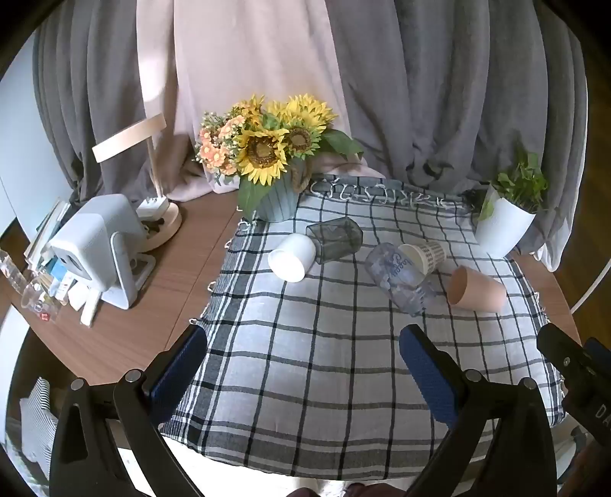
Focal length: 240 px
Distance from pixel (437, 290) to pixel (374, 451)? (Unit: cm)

It comes to 30.1 centimeters.

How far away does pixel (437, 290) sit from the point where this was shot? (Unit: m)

Somewhere near 0.388 meters.

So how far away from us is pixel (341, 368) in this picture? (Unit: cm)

30.3 centimeters or so.

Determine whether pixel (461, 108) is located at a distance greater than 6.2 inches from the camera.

yep

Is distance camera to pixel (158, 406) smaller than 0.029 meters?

nope

